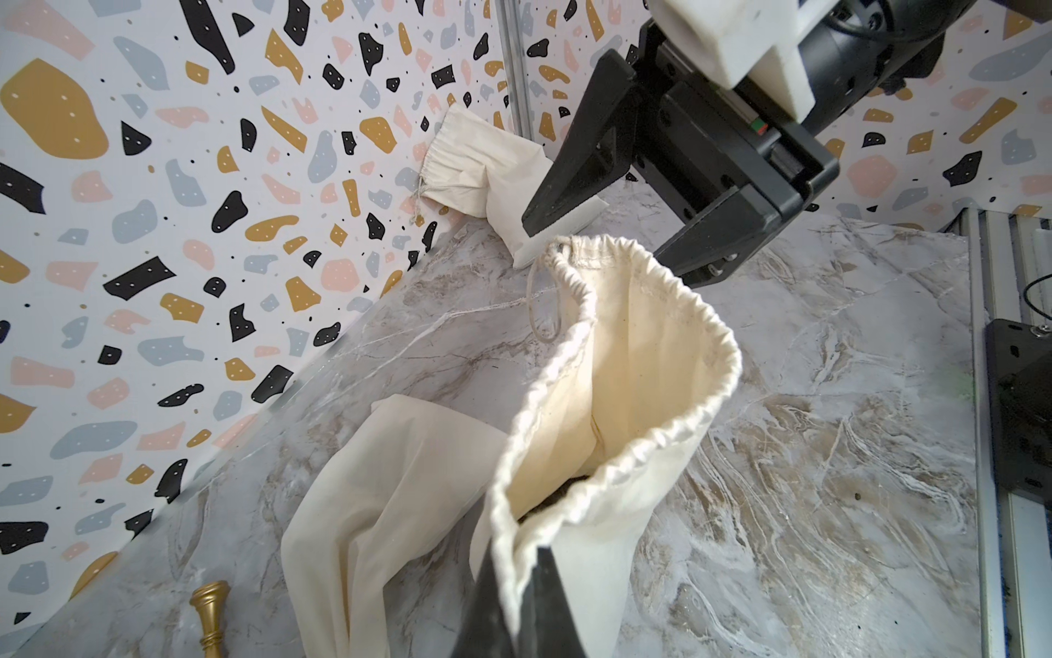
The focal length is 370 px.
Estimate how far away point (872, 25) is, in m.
0.142
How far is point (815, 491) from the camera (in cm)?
34.6
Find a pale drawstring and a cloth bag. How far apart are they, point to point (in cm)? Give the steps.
Pale drawstring: pixel (564, 243), depth ~ 15.0 cm
Cloth bag: pixel (484, 170), depth ~ 63.0 cm
Gap across the image ~ 25.0 cm
Depth gap = 63.0 - 15.0 = 48.0 cm
Total distance = sqrt(gap across the image**2 + depth gap**2) = sqrt(25.0**2 + 48.0**2) = 54.1 cm
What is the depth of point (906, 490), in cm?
33.5
